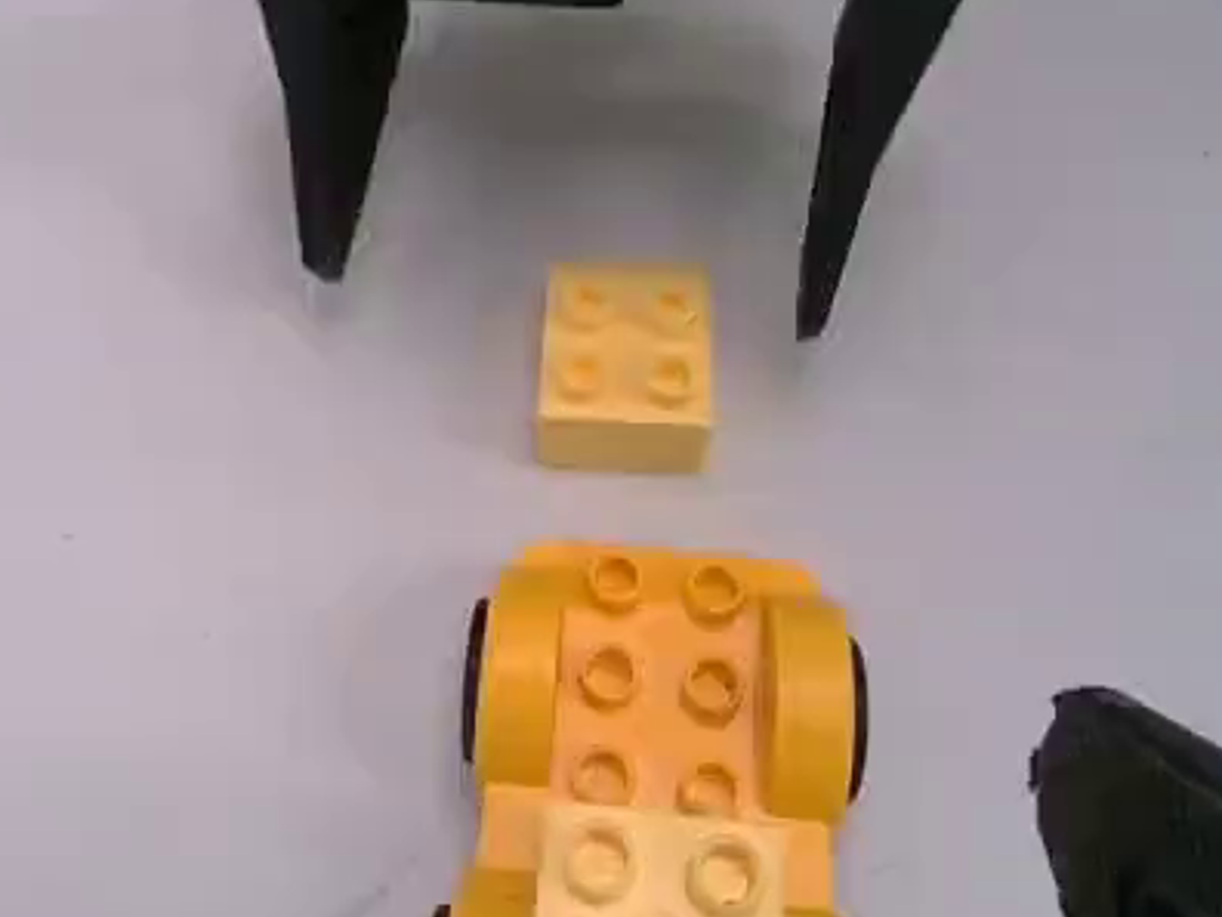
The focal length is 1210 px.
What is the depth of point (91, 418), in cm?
25.0
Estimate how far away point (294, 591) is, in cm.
22.4
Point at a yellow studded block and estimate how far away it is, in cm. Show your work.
Location: (627, 328)
Edges: (624, 270), (624, 470)
Apparent span = 470 - 270 = 200 px
True span ≈ 3.9 cm
Depth = focal length · true span / apparent span = 1210 · 3.9 / 200 = 23.6 cm
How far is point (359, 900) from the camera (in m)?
0.191
